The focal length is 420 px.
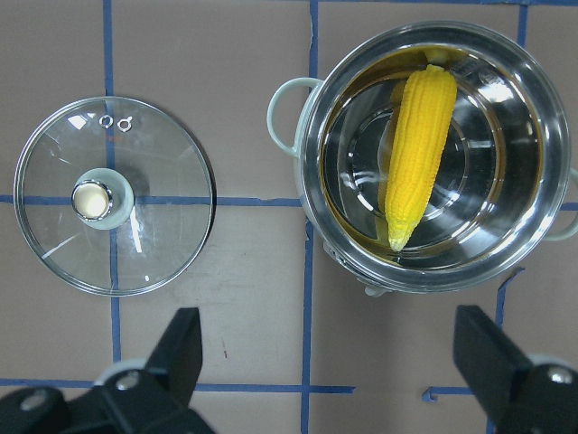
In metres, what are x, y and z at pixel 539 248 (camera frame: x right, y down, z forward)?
(0.297, 0.040, 0.516)

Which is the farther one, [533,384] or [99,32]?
[99,32]

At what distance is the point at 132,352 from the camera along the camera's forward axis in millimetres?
530

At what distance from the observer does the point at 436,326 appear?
0.526 metres

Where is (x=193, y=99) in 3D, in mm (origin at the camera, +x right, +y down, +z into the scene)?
(-120, -137, 496)

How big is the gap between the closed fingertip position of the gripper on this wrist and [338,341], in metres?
0.389

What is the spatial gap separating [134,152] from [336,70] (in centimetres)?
27.3

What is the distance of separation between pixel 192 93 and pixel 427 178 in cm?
28.3

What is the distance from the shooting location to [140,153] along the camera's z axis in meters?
0.503

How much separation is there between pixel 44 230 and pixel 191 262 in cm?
18.3

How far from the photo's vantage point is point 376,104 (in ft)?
1.529

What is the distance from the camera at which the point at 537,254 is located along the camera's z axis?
1.694 ft

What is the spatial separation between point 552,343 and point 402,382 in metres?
0.194

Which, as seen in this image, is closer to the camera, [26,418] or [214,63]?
[26,418]

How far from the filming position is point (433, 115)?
0.414 m

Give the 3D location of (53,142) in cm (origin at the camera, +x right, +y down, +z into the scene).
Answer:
(-28.8, -8.7, 50.1)

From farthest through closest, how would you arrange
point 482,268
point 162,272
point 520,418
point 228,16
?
point 162,272 > point 228,16 > point 482,268 > point 520,418

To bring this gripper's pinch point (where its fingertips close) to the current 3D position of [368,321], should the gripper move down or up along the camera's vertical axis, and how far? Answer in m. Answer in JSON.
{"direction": "down", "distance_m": 0.093}

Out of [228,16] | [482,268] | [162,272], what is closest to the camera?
[482,268]

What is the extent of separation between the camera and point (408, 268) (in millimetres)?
386

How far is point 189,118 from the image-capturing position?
0.499 m

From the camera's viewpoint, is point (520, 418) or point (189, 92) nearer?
point (520, 418)

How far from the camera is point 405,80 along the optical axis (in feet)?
1.451

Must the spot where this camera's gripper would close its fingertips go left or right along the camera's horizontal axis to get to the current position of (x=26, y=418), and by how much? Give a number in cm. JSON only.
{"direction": "left", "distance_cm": 6.7}

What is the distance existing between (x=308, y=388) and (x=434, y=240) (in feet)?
0.808

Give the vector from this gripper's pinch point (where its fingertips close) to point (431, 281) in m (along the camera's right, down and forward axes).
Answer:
(0.109, 0.020, 0.218)

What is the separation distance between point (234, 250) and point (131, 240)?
0.126 metres
